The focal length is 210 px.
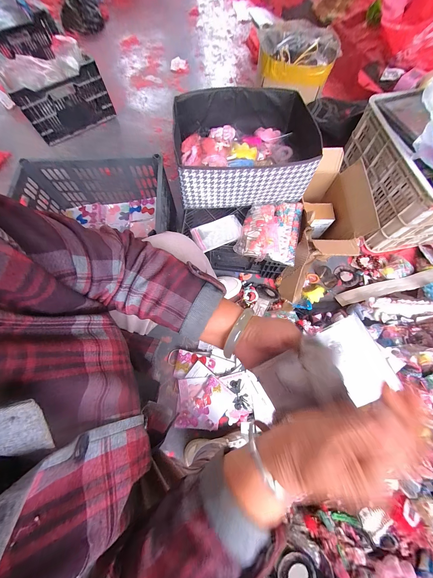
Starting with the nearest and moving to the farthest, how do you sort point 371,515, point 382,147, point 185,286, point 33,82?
1. point 185,286
2. point 371,515
3. point 382,147
4. point 33,82

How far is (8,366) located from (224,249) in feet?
2.006

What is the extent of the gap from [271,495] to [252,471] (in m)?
0.020

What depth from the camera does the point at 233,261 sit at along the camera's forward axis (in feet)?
2.558

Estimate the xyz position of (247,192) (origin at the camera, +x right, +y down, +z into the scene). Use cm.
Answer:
(9.8, -30.2, 65.6)

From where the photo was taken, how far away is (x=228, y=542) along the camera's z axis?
6.68 inches

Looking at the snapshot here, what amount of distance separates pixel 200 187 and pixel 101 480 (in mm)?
643

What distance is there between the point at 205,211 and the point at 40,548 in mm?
763

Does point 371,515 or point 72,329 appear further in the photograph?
point 371,515

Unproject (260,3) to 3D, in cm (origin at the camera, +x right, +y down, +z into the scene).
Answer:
(28.7, -186.8, 137.7)

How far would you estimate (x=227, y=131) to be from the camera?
735mm

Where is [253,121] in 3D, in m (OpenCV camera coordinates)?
(0.134, -0.612, 0.767)

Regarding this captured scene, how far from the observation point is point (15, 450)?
137 mm

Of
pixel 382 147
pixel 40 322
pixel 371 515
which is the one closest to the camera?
pixel 40 322

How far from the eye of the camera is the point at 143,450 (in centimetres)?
23.3

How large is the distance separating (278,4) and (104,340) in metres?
2.318

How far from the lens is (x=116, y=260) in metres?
0.252

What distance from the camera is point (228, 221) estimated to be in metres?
0.715

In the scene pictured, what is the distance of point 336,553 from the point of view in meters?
0.569

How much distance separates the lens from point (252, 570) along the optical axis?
0.168 meters

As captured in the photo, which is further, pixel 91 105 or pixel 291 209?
pixel 91 105

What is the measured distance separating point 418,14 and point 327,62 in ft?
1.292
